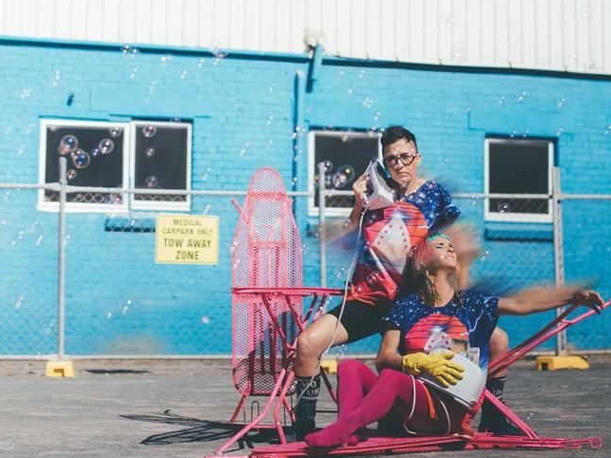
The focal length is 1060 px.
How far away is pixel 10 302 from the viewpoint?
13.0 m

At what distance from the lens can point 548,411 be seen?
7460mm

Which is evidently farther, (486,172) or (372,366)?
(486,172)

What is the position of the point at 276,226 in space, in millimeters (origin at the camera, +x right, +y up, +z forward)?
(-180, 15, 6469)

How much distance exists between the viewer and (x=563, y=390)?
30.6 feet

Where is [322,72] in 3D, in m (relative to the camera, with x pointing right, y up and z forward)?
(0.23, 2.12, 14.33)

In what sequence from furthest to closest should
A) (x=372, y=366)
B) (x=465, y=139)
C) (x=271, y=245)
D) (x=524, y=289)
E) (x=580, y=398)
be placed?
(x=465, y=139)
(x=372, y=366)
(x=580, y=398)
(x=271, y=245)
(x=524, y=289)

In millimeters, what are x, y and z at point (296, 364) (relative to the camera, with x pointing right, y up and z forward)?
(-42, -664, 5192)

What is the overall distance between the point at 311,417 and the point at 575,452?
1279mm

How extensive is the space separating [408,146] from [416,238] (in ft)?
1.58

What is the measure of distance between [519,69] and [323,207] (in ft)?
15.6

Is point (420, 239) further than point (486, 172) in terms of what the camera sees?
No

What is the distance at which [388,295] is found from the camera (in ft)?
17.1

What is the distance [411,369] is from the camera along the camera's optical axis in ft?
16.1

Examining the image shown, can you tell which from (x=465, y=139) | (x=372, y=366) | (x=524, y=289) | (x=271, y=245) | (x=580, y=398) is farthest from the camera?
(x=465, y=139)

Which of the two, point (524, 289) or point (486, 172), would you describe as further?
point (486, 172)

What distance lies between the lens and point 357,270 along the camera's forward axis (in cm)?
532

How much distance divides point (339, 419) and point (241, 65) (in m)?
9.99

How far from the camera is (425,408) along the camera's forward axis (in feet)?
16.0

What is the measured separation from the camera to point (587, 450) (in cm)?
515

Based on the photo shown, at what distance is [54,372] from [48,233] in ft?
8.63

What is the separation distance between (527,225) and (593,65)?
105 inches

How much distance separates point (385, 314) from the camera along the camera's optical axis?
205 inches
